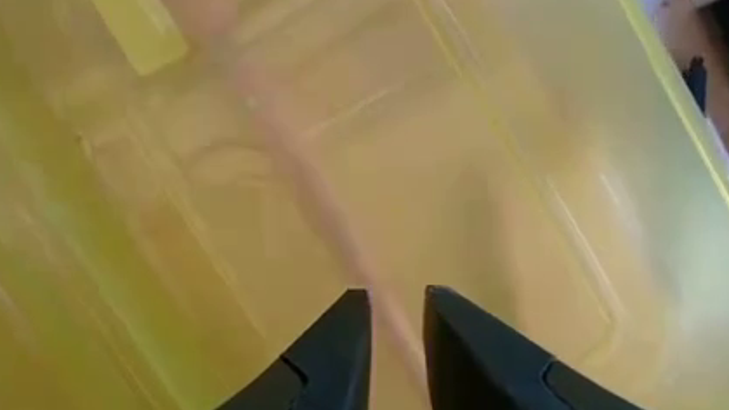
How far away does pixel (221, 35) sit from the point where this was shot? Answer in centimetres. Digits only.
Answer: 17.4
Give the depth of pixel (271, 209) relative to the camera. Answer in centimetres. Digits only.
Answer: 17.0
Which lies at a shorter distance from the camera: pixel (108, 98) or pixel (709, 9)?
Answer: pixel (108, 98)
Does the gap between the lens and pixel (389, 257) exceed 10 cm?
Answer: yes
